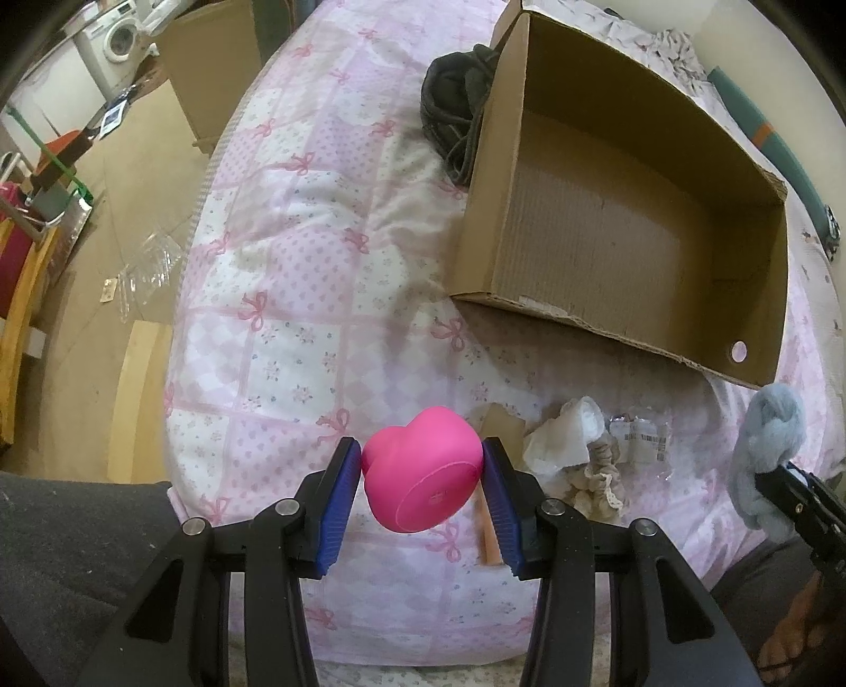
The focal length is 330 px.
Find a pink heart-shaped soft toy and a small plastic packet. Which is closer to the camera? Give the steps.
Pink heart-shaped soft toy: pixel (423, 476), depth ≈ 9.4 cm
Small plastic packet: pixel (640, 439), depth ≈ 18.9 cm
Compare the depths: 9.4 < 18.9
Closer to the camera: pink heart-shaped soft toy
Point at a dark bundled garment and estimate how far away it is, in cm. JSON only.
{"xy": [455, 111], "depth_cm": 22.3}
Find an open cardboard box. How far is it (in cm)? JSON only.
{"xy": [624, 228], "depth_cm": 21.7}
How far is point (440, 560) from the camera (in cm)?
15.4
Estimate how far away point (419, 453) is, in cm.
9.6
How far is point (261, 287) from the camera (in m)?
0.185
